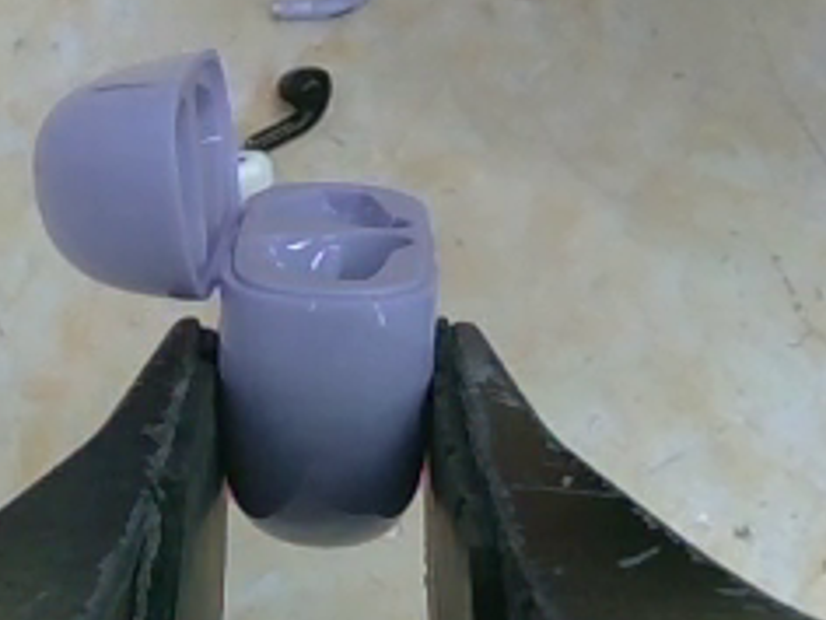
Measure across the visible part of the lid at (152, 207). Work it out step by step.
True size ≈ 2.1 cm
Endpoints: (122, 71), (172, 296)
Apparent size = √((172 − 122)² + (296 − 71)²) = 230 px
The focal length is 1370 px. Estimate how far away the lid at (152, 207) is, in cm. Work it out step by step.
Distance = focal length × true size ÷ apparent size = 1370 × 2.1 ÷ 230 = 12.5 cm
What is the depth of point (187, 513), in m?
0.099
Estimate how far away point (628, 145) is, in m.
0.401
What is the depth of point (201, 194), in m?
0.126
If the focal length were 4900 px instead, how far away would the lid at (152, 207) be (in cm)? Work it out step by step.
Distance = focal length × true size ÷ apparent size = 4900 × 2.1 ÷ 230 = 44.7 cm
